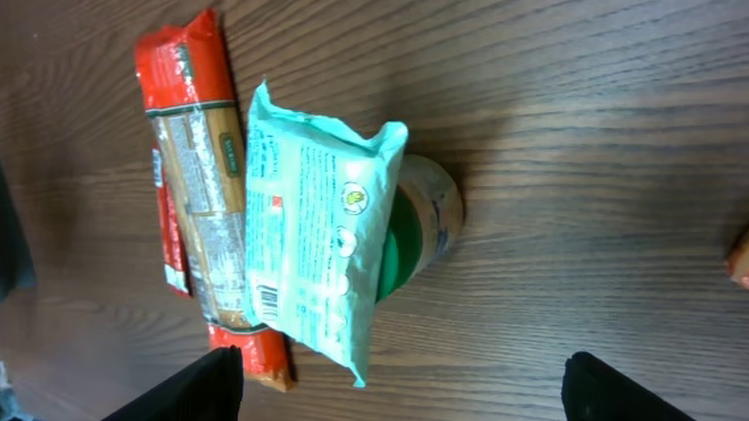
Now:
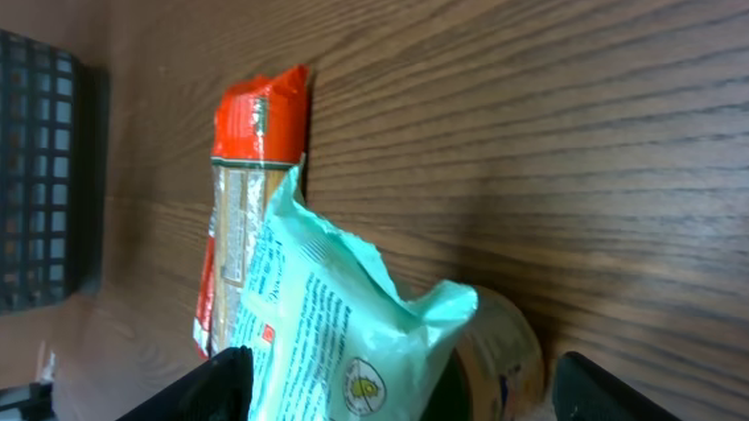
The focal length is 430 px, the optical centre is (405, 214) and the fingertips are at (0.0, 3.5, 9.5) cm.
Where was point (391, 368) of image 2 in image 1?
[368, 180]
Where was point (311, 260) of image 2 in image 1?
[299, 137]
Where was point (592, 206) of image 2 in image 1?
[470, 77]
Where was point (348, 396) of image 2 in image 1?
[345, 207]
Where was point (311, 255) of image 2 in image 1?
[298, 134]
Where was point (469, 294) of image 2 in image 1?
[401, 123]
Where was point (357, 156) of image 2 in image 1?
[283, 81]
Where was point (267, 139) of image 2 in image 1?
[197, 82]
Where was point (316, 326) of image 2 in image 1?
[313, 177]
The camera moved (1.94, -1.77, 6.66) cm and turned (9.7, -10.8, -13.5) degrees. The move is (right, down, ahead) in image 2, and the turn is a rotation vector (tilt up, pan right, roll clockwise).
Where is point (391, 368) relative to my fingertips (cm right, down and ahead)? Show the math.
Match in image 1: (368, 180)
Lens distortion: small
Corrected for the turn = (368, 180) rotated by (-9.7, 10.8, 13.5) degrees = (449, 254)
Shift in y = 254 - 368 = -114 px
Pixels from centre = 254 - 214 = 40 px
Depth = (focal length * move down - pixels from centre * move ahead) / shift = (430 * (-1.77) - 40 * 6.66) / (-114) = (-761.1 - 266.4) / (-114) = -1027.5 / (-114) = 9.0 cm
Right of the camera = (x - centre x) * depth / focal length = (391 - 405) * 9.0 / 430 = -0.3 cm
Down from the camera = (y - centre y) * depth / focal length = (368 - 214) * 9.0 / 430 = 3.2 cm
From the fingertips = (right, down, depth) - fingertips = (-0.3, 3.2, 9.0) - (0.0, 3.5, 9.5) = (-0.3, -0.3, -0.5) cm
Between the fingers? yes
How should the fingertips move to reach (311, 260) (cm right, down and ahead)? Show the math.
Match in image 1: (299, 137)
Lens distortion: small
Corrected for the turn = (299, 137) rotated by (-9.7, 10.8, 13.5) degrees = (394, 199)
Shift in x = 394 - 311 = 83 px
Pixels from centre = 394 - 405 = -11 px
Depth = (focal length * move right - pixels from centre * move ahead) / shift = (430 * 1.94 - (-11) * 6.66) / 83 = (834.2 - (-73.26)) / 83 = 907.46 / 83 = 10.9 cm
Right of the camera = (x - centre x) * depth / focal length = (311 - 405) * 10.9 / 430 = -2.4 cm
Down from the camera = (y - centre y) * depth / focal length = (260 - 214) * 10.9 / 430 = 1.2 cm
From the fingertips = (right, down, depth) - fingertips = (-2.4, 1.2, 10.9) - (0.0, 3.5, 9.5) = (-2.4, -2.3, 1.4) cm
Between the fingers? no
